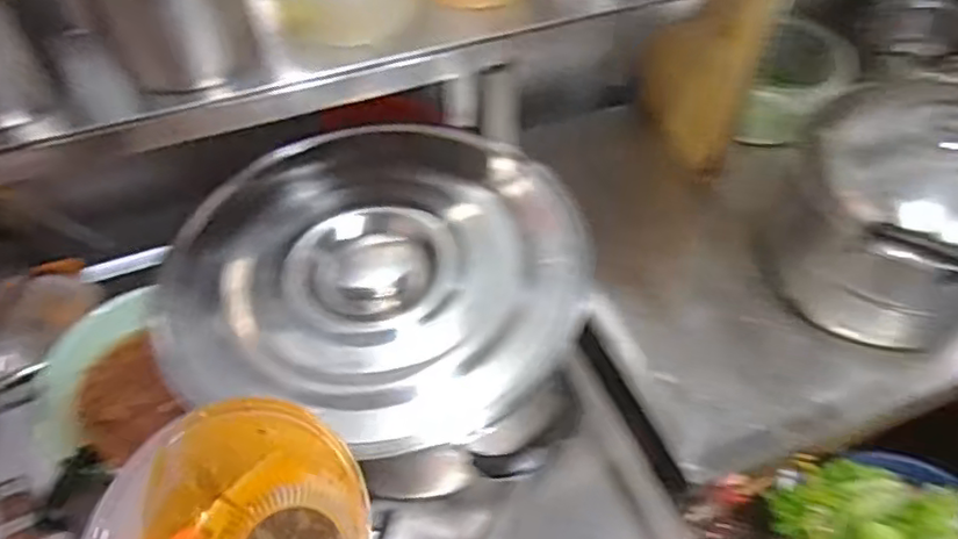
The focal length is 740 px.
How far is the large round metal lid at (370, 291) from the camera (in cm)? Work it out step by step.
Endpoints: (155, 294), (588, 291)
Physical size ≈ 38.3 cm
Size in the image = √((588 − 155)² + (294 − 291)²) = 433 px
Depth = focal length × physical size ÷ size in the image = 740 × 38.3 ÷ 433 = 65.5 cm
